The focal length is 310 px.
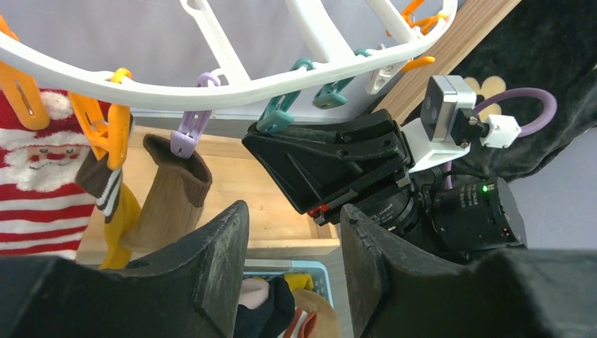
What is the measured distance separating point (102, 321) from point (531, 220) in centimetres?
89.1

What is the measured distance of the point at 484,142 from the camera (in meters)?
0.208

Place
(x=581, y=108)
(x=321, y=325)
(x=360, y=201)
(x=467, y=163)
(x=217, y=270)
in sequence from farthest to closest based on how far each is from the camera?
(x=467, y=163)
(x=581, y=108)
(x=321, y=325)
(x=360, y=201)
(x=217, y=270)

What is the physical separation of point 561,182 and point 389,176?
0.659m

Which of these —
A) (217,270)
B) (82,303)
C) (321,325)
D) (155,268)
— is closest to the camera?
(82,303)

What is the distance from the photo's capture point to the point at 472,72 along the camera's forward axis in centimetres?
60.9

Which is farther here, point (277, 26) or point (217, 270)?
point (277, 26)

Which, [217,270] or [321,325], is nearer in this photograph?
[217,270]

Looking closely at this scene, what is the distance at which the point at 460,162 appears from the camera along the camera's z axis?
642 millimetres

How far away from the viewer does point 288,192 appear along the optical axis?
10.23 inches

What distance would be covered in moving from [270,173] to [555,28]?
0.586m

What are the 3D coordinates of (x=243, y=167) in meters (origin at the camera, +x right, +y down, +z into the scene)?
(-0.117, -0.007, 0.655)

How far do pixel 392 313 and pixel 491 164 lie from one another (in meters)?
0.681

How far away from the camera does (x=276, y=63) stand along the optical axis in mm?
664

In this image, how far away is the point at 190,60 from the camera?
58.5cm

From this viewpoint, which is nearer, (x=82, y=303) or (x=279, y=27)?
(x=82, y=303)

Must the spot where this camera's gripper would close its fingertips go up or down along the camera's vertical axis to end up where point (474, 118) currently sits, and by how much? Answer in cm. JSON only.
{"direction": "up", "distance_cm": 5.4}

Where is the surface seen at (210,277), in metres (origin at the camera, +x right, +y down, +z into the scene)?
(-0.024, 0.029, 0.083)

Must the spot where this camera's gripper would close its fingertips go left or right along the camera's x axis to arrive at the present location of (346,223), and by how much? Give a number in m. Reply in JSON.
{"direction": "right", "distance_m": 0.022}

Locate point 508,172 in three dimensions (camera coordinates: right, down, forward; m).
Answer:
(0.445, 0.004, 0.637)

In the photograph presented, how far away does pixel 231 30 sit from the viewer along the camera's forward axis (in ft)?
1.842

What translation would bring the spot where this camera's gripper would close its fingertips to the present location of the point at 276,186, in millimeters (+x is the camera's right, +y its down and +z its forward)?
(-45, 17, 515)

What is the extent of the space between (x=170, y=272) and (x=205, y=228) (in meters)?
0.045

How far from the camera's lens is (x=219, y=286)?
3.67 inches

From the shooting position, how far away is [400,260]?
7.4 cm

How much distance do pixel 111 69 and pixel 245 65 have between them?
0.814ft

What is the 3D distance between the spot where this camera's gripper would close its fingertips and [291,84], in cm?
7.9
